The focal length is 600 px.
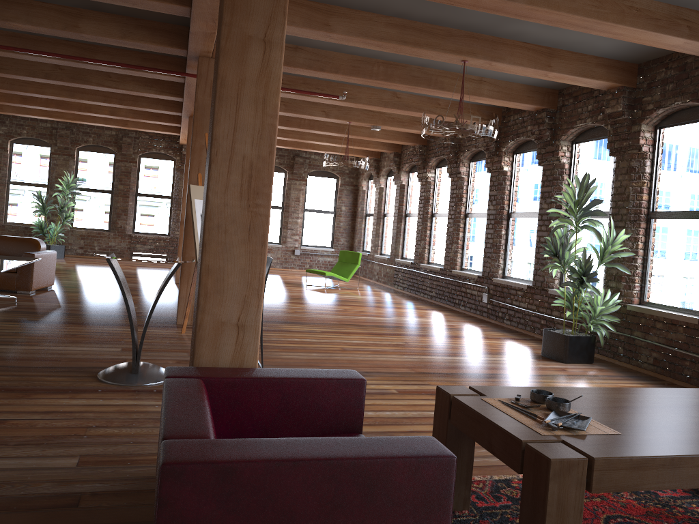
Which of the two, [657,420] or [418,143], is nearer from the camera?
[657,420]

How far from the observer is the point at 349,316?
28.9 feet

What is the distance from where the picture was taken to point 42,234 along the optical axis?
14310mm

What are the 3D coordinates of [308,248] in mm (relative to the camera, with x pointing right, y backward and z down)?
(-1145, -16768, 406)

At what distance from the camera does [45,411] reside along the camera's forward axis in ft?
12.0

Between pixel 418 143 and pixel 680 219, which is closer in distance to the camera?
pixel 680 219

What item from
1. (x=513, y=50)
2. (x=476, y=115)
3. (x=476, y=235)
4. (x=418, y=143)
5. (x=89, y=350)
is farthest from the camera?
(x=418, y=143)

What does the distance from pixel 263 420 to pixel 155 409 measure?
1606 mm

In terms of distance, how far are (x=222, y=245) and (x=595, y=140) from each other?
6.42 metres

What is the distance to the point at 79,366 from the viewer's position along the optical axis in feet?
15.6

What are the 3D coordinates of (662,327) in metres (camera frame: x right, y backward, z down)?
(3.23, -6.24, 0.97)

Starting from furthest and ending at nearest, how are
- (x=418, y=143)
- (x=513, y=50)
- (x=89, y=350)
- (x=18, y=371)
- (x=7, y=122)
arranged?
(x=7, y=122)
(x=418, y=143)
(x=513, y=50)
(x=89, y=350)
(x=18, y=371)

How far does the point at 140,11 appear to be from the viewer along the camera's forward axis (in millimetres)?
6461

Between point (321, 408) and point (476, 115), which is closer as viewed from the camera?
point (321, 408)

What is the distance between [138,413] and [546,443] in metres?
2.59

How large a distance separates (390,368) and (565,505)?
3621 mm

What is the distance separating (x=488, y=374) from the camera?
5691 mm

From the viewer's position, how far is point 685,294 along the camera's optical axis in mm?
6210

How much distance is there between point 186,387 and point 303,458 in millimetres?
784

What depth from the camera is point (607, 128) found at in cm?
722

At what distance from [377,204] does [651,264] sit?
9079 mm

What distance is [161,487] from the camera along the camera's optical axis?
158 centimetres

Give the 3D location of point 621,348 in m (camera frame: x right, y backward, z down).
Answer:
(3.04, -6.77, 1.28)
